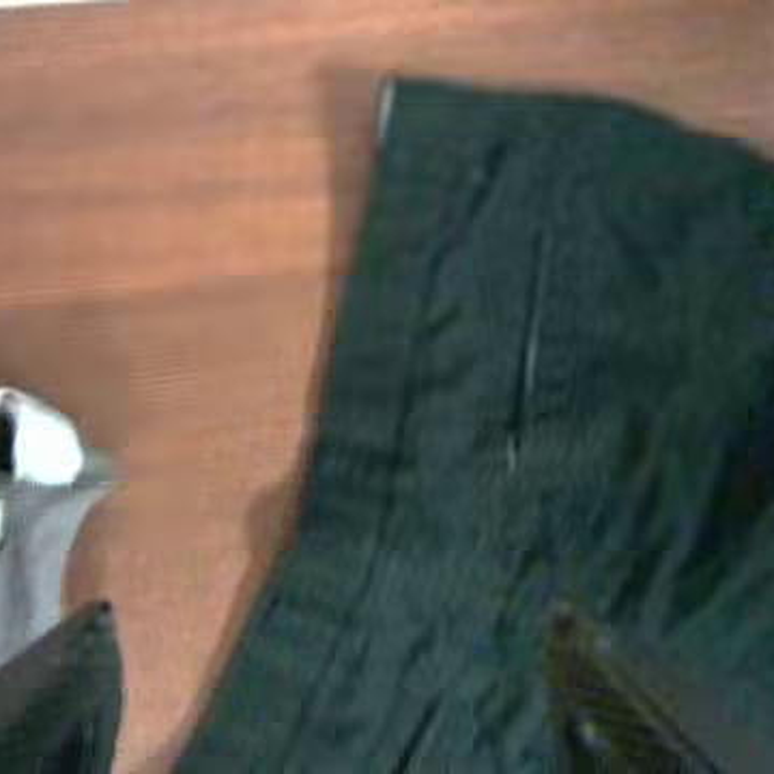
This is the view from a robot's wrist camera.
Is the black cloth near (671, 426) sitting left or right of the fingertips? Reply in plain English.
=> From the hand's current position, the black cloth near (671, 426) is to the right.
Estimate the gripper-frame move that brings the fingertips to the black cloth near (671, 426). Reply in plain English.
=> In the gripper's own frame, the offset from the fingertips to the black cloth near (671, 426) is 17.8cm right, 10.9cm down and 25.4cm forward.
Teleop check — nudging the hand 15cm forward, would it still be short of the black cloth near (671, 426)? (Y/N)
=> Y.
